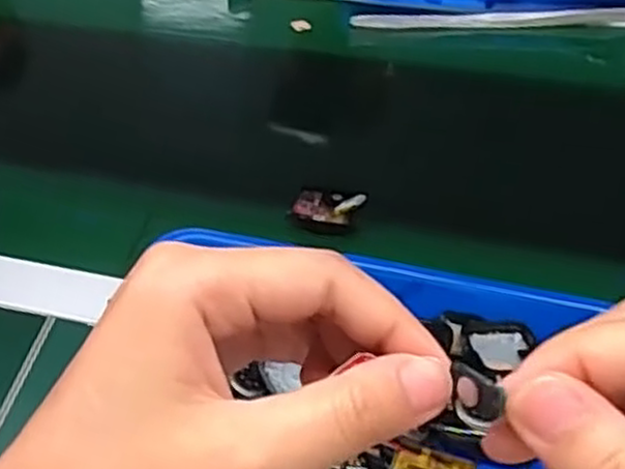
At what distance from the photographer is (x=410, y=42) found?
0.74 meters

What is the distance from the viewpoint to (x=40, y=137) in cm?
155.3

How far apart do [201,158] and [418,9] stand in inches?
38.69

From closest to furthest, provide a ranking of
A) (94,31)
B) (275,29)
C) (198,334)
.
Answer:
(198,334), (275,29), (94,31)

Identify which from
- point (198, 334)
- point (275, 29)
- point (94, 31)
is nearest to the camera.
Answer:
point (198, 334)

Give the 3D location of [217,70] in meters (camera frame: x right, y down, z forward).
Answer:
(-0.196, -0.336, 1.560)

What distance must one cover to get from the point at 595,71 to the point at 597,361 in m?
0.65

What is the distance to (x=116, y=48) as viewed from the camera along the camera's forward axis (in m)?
1.50

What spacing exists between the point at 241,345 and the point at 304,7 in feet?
1.85

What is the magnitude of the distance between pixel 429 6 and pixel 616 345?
0.61 m

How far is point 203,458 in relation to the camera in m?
0.16

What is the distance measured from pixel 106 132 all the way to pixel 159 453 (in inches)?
59.42

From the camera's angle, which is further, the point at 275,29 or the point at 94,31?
the point at 94,31

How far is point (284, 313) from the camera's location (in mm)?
187

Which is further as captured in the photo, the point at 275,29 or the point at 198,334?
the point at 275,29

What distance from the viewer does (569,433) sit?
0.563ft

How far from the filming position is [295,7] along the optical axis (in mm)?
744

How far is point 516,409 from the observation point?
176mm

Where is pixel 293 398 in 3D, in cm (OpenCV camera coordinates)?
(-0.5, 3.8, 17.7)

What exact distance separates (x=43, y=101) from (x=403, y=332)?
58.09 inches

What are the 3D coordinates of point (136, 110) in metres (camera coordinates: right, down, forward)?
(-0.371, -0.261, 1.570)

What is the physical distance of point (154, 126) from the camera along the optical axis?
5.236 ft
